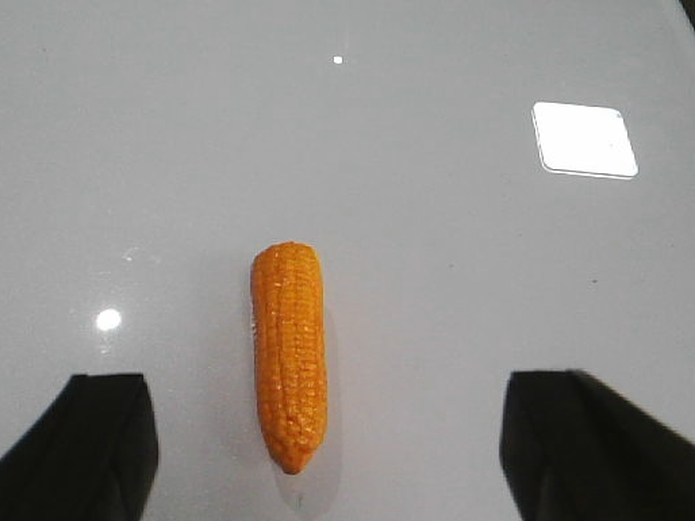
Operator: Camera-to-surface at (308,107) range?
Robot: 54.0 cm
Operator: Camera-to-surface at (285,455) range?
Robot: 34.6 cm
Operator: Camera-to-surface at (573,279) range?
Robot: 46.8 cm
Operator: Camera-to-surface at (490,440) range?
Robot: 39.1 cm
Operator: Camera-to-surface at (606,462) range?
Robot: 9.2 cm
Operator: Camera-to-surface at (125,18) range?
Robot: 58.1 cm
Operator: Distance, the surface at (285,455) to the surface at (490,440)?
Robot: 12.2 cm
